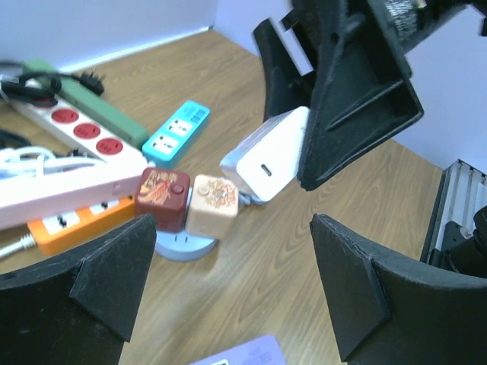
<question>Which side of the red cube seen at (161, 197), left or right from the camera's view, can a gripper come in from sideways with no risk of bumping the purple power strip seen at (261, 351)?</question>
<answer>Left</answer>
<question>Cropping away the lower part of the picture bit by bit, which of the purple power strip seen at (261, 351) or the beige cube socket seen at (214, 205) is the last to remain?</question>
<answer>The beige cube socket</answer>
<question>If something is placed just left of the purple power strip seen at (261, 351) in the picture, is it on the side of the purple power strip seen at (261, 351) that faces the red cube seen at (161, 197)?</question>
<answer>Yes</answer>
